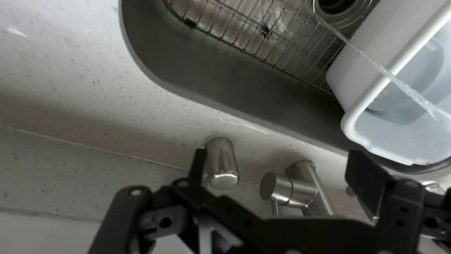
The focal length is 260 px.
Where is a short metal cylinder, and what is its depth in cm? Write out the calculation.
Position in the image: (221, 159)
Edges: (218, 136), (225, 189)
Apparent size = √((225 − 218)² + (189 − 136)²) = 53 px
Real size ≈ 7.6 cm
Depth = focal length × real size / apparent size = 260 × 7.6 / 53 = 37.3 cm
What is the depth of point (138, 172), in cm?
36.8
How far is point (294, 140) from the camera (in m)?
0.410
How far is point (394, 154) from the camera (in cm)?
51.0
